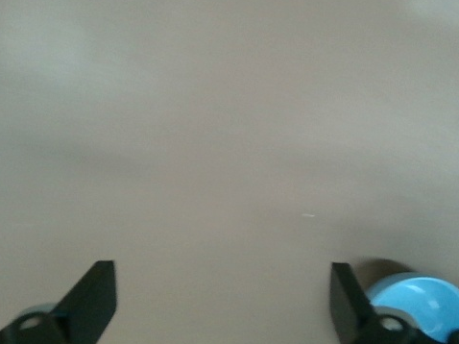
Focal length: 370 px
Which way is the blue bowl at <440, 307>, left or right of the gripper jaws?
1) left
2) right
2) right
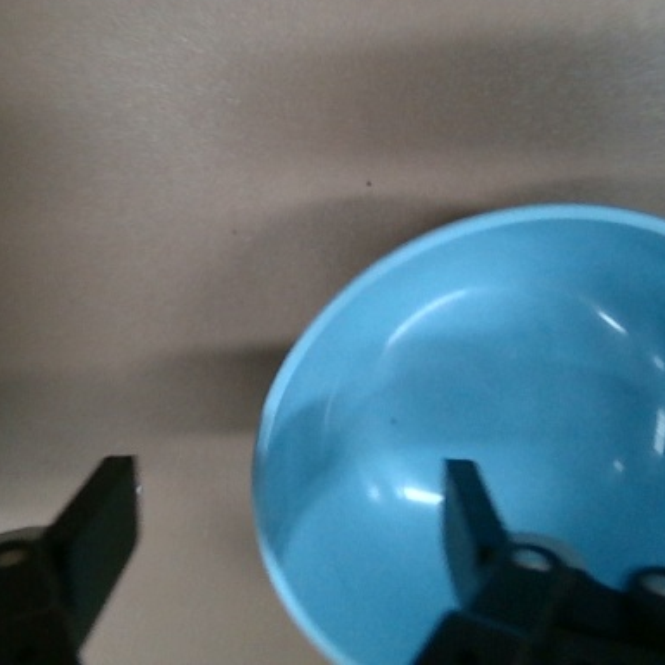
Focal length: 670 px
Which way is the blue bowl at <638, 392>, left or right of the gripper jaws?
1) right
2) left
1) right
